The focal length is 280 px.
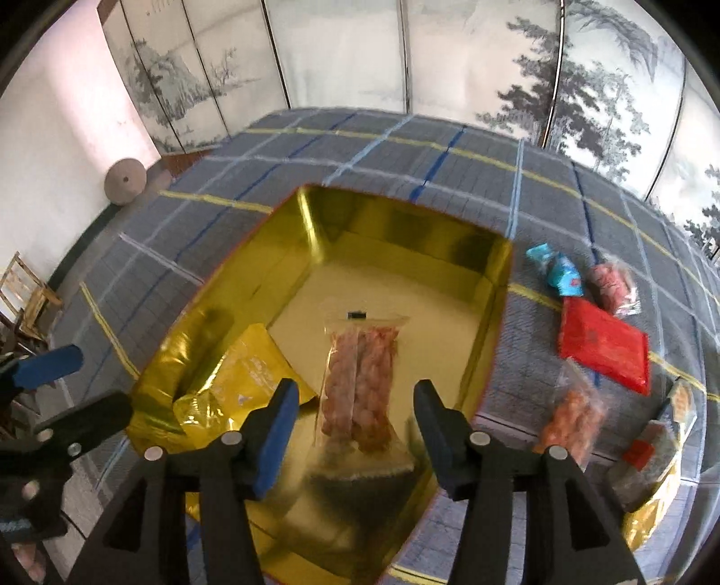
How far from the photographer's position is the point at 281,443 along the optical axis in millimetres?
87

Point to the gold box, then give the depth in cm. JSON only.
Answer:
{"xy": [491, 288], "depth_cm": 19.4}

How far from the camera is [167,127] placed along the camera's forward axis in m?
1.219

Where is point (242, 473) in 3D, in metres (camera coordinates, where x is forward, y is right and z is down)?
(0.064, -0.032, 0.046)

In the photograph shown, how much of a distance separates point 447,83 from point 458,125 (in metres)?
0.497

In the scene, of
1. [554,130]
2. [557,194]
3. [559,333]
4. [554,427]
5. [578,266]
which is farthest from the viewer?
[554,130]

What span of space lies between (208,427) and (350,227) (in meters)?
0.194

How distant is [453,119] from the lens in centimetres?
74.2

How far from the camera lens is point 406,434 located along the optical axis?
0.153 m

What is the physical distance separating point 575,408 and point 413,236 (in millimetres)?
174

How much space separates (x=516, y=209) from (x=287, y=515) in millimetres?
339

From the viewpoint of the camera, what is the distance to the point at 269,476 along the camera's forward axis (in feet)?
0.235

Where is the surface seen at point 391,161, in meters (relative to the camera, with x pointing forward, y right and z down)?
(0.316, 0.047, -0.191)

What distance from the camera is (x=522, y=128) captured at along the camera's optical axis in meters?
0.618

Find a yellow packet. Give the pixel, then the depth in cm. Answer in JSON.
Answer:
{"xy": [245, 382], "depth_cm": 15.8}

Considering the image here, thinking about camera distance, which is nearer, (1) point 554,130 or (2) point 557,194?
(2) point 557,194

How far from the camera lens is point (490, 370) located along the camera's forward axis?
11.7cm

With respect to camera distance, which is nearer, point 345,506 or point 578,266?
point 345,506

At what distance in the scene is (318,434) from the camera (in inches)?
6.12

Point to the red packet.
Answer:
(605, 347)
